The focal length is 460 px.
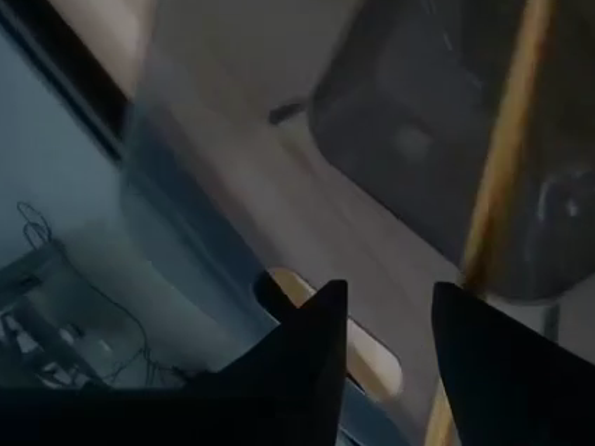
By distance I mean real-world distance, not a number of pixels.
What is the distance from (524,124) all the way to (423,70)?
0.037 metres

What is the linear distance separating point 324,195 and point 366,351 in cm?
8.7

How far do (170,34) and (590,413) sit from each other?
201 mm

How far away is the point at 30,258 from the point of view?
8.211 ft

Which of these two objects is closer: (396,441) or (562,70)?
(562,70)

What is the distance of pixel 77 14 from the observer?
22.4 centimetres

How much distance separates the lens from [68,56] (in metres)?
0.228

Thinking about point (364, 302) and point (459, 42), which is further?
point (364, 302)

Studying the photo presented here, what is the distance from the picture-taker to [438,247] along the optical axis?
0.567 ft

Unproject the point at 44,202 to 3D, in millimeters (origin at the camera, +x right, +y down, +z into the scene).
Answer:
(-1121, -90, 2185)

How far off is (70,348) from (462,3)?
2827 millimetres

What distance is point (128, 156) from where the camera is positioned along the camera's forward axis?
250mm

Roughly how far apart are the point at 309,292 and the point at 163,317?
1992 mm

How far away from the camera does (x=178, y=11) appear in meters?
0.190

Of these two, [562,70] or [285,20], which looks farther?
[285,20]

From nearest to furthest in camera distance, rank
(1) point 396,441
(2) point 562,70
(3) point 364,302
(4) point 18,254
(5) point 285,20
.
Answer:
(2) point 562,70, (5) point 285,20, (3) point 364,302, (1) point 396,441, (4) point 18,254

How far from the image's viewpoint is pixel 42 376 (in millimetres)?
2385

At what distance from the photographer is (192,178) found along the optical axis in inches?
9.25

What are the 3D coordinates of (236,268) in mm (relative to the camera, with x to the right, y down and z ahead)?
(-32, 25, 251)

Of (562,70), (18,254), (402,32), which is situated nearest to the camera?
(562,70)

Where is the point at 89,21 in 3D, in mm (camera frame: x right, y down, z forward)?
(-95, -93, 222)

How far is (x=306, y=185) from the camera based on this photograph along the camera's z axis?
0.648 ft
